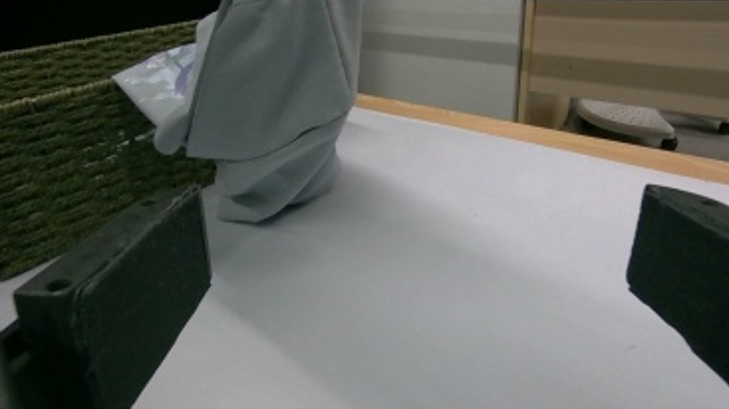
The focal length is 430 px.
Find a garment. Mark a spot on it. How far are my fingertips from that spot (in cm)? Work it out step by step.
Where the fingertips would meet: at (412, 195), depth ≈ 11.2 cm
Garment: at (279, 72), depth ≈ 27.1 cm
Ahead = object depth − fingertip depth = 27.1 − 11.2 = 15.9 cm
Right of the fingertips ≈ -7.1 cm
Down from the fingertips ≈ -6.8 cm
Total distance = √(ahead² + right² + down²) = √(15.9² + (-7.1)² + (-6.8)²) = 18.7 cm
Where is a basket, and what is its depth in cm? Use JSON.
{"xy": [46, 159], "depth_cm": 31.3}
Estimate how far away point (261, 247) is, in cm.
32.3
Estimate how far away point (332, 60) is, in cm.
27.2
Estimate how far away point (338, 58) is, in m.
0.274
